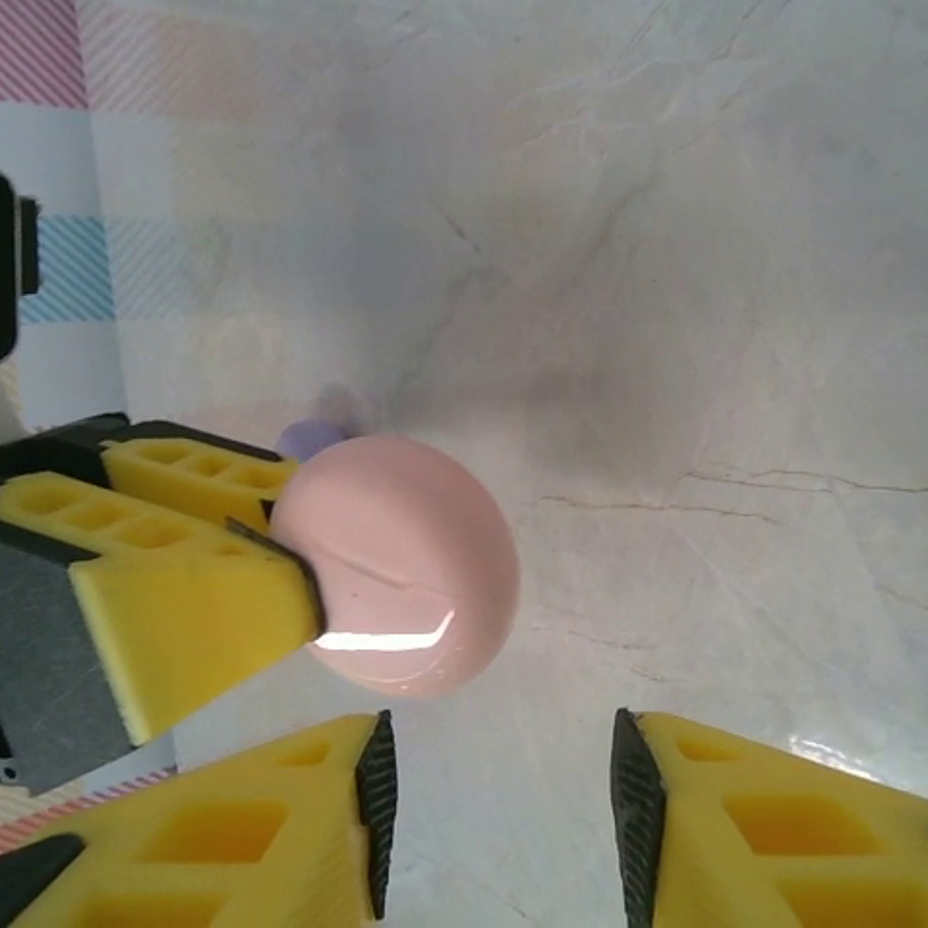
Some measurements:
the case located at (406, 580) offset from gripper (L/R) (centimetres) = 1.6 left
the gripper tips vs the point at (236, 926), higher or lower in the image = higher
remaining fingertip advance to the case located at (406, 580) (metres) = 0.038
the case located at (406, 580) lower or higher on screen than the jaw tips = higher
